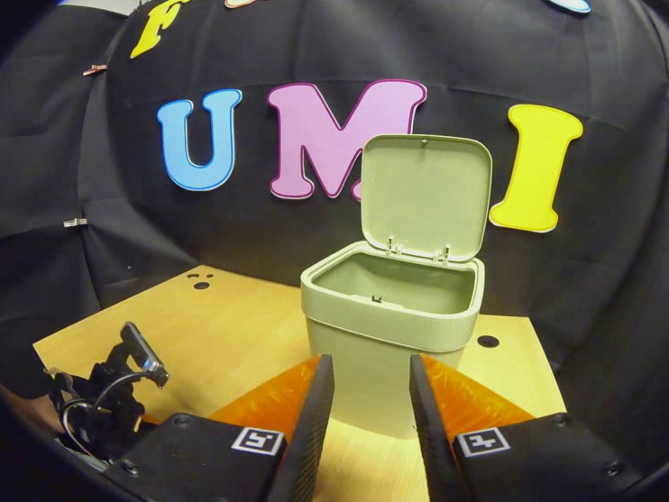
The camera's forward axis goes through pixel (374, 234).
Provide the 3D position vector of the lid in the camera's frame, axes x forward, y left, z up, in millimetres. 394, -75, 104
